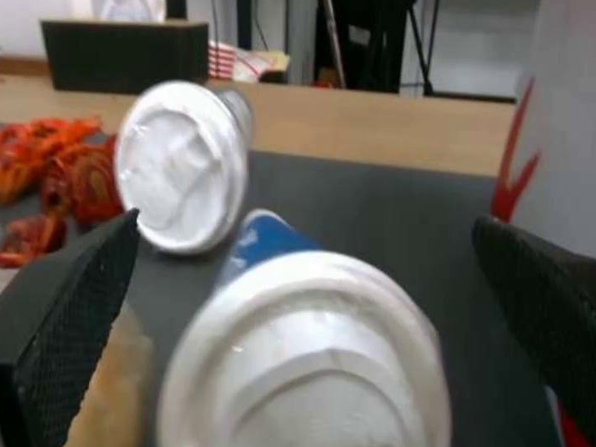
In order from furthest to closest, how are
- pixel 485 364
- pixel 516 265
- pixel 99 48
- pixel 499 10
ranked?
pixel 499 10 → pixel 99 48 → pixel 485 364 → pixel 516 265

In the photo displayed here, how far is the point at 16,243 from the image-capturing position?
0.797 feet

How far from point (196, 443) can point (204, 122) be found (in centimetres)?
16.2

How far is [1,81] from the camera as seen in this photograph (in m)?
0.634

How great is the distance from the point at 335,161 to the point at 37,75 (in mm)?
571

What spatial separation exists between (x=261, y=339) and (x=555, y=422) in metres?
0.161

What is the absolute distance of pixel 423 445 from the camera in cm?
11.8

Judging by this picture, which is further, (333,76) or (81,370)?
(333,76)

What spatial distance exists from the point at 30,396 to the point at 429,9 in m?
2.556

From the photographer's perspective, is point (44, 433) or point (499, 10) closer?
point (44, 433)

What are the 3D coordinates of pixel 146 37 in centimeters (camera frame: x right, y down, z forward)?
(-21.6, -19.8, 55.2)

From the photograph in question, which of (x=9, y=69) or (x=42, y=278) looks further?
(x=9, y=69)

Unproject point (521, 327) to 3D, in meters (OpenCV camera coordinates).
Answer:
(0.056, 0.020, 0.106)

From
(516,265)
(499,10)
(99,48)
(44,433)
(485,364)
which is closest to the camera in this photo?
(44,433)

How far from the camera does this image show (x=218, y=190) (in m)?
0.258

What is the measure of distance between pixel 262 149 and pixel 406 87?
2.270m

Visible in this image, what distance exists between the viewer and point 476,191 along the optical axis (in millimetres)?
380

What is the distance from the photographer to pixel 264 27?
1670mm

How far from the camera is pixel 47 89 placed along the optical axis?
602mm

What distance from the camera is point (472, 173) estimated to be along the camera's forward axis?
41.0cm

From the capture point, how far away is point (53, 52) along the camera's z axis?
1.887ft

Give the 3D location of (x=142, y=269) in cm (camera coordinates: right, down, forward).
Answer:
(-10.7, 2.4, 27.1)

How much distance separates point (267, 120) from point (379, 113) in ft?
0.503
